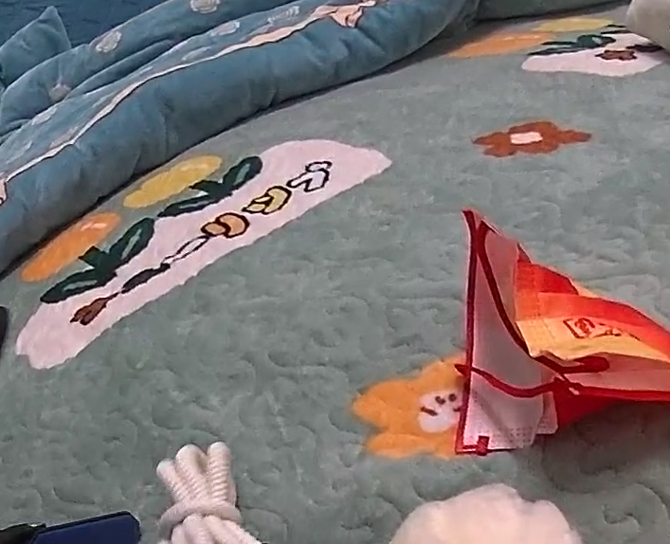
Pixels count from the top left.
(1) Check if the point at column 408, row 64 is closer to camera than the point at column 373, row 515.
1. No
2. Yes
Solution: 1
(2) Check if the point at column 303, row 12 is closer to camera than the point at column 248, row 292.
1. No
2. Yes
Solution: 1
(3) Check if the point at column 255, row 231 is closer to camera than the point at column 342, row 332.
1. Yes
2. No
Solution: 2
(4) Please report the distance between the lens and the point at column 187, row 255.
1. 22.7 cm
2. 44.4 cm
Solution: 2
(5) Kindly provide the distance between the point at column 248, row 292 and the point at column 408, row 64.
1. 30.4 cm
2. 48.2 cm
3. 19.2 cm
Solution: 2
